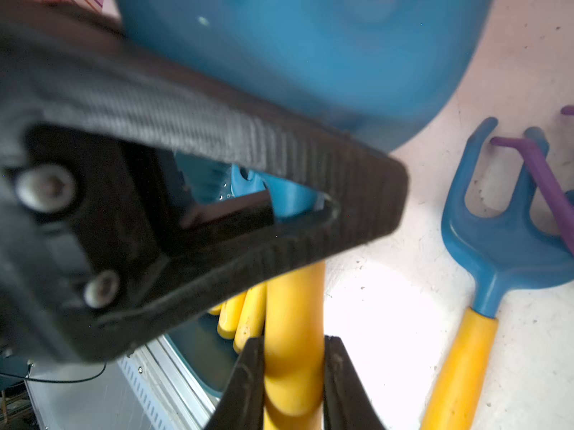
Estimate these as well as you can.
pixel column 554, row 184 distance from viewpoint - 0.120 m
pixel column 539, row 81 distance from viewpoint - 0.139 m
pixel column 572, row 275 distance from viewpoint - 0.123 m
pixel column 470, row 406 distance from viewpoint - 0.150 m
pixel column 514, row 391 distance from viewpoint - 0.149 m
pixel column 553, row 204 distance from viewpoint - 0.120 m
